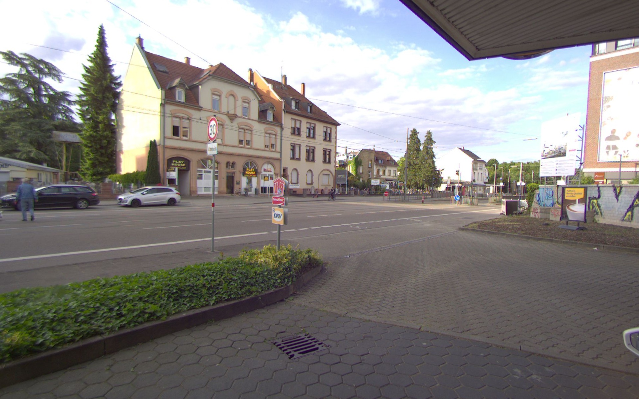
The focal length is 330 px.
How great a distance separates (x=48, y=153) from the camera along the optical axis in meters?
61.7

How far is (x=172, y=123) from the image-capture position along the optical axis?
126ft

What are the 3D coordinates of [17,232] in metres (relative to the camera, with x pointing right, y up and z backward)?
(-9.51, -0.91, -10.23)

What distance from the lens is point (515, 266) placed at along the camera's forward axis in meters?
6.77

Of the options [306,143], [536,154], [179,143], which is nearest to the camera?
[536,154]

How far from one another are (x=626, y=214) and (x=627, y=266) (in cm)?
1060

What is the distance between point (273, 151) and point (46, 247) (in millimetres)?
36154

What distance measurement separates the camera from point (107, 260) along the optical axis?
272 inches

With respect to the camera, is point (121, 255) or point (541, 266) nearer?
point (541, 266)

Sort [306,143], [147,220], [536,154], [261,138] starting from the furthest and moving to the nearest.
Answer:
1. [306,143]
2. [261,138]
3. [536,154]
4. [147,220]

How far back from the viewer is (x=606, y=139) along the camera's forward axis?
31.8m

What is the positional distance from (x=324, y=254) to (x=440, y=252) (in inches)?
122

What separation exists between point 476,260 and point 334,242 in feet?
13.4

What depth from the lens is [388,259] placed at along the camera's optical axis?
25.8ft

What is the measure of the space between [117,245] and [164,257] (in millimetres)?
2808

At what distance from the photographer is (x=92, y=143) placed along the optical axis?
3919 centimetres

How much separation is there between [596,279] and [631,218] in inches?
468

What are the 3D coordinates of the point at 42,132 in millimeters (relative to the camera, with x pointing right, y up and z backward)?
(-51105, 12278, -59982)

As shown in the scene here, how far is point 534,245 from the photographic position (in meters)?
9.25

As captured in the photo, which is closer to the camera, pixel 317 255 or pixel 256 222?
pixel 317 255

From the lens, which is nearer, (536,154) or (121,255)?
(121,255)

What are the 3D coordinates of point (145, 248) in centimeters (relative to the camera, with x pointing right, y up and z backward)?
(-478, -122, -890)

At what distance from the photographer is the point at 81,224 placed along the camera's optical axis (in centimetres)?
1222
